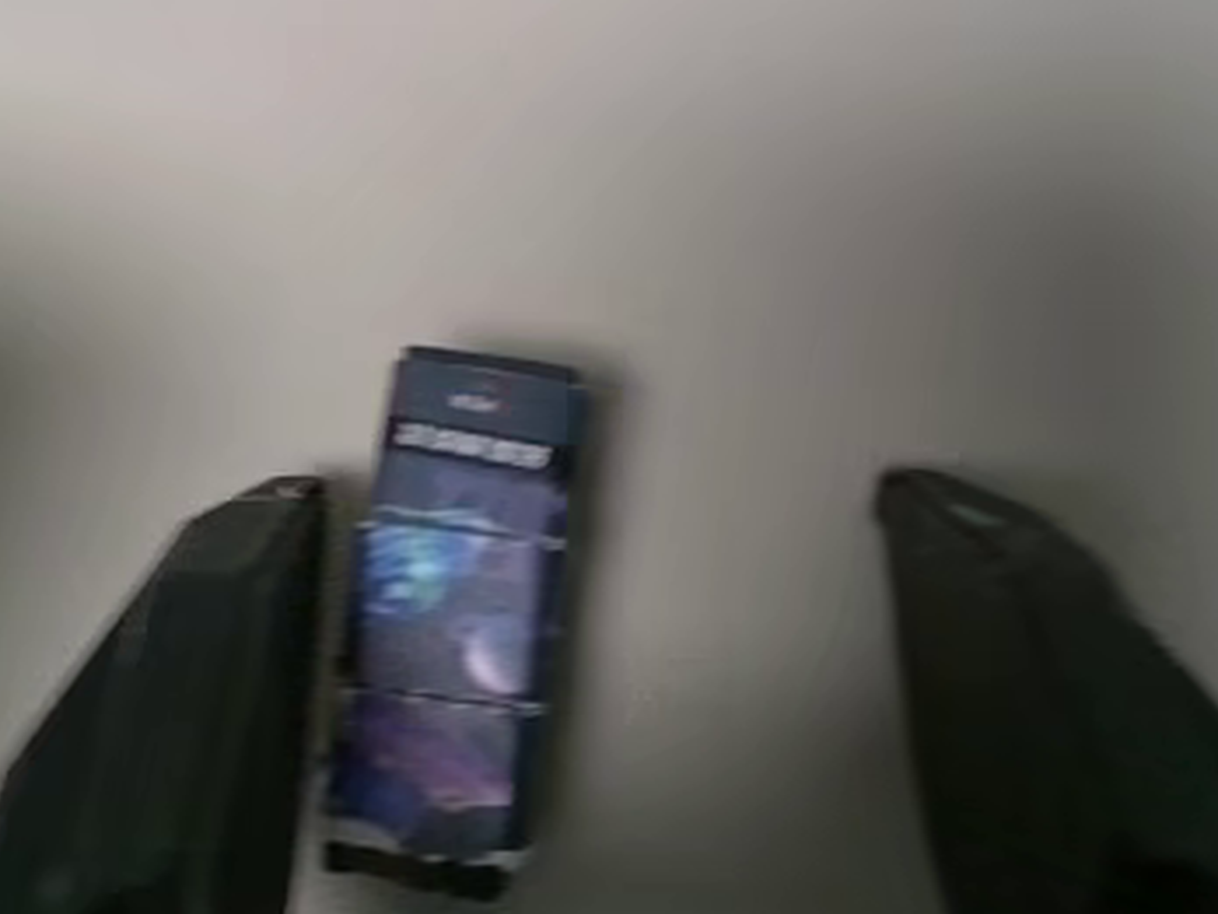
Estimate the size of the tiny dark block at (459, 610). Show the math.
Actual size ≈ 4.2 cm
Edge pixels: (428, 867), (491, 356)
Size in pixels = √((491 - 428)² + (867 - 356)²) = 515 px
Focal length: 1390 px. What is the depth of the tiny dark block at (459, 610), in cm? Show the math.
Depth = focal length · actual size / size in pixels = 1390 · 4.2 / 515 = 11.3 cm
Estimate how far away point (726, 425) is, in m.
0.121
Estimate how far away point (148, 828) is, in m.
0.077
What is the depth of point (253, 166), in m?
0.130
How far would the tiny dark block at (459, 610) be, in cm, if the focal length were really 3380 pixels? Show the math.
Depth = focal length · actual size / size in pixels = 3380 · 4.2 / 515 = 27.6 cm
